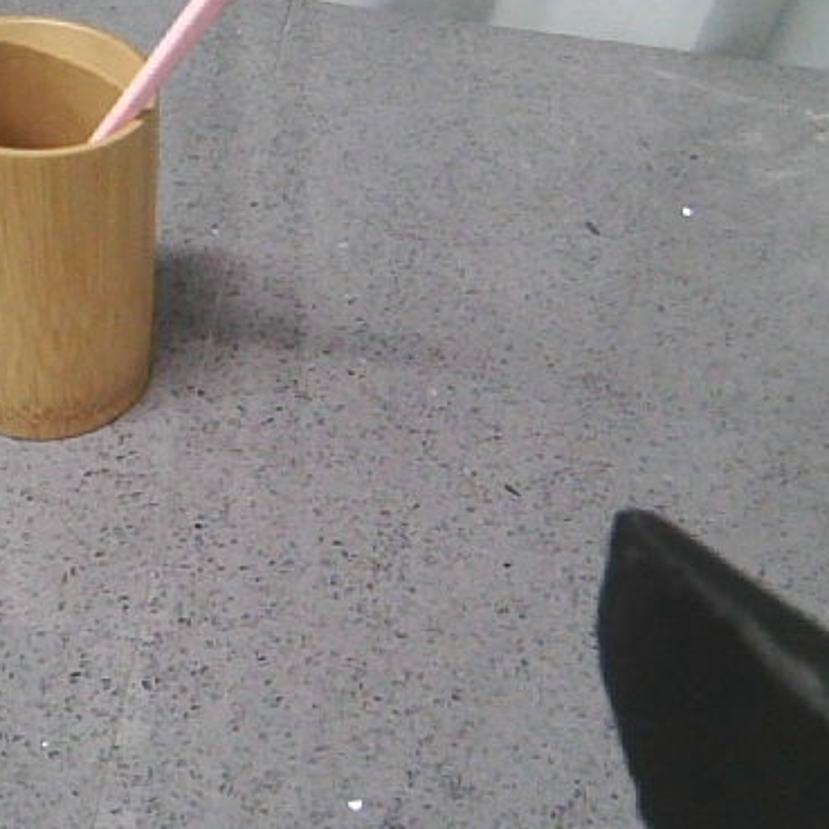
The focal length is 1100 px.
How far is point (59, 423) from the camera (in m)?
0.401
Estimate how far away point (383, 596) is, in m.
0.371
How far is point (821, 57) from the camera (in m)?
0.694
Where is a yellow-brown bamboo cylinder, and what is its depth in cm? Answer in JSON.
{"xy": [37, 216], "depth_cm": 33.1}
